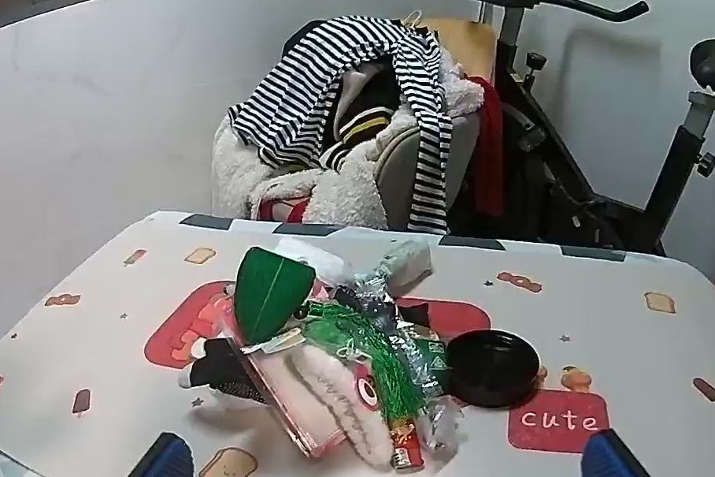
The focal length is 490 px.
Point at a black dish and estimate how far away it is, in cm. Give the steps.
Pixel: (495, 368)
Edge pixels: (449, 368), (539, 368)
Apparent size = 539 - 449 = 90 px
Actual size ≈ 8.5 cm
Distance from the camera = focal length * actual size / apparent size = 490 * 8.5 / 90 = 46.3 cm
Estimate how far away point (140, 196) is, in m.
1.159
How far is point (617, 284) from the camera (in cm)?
59.6
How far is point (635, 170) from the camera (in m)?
1.218
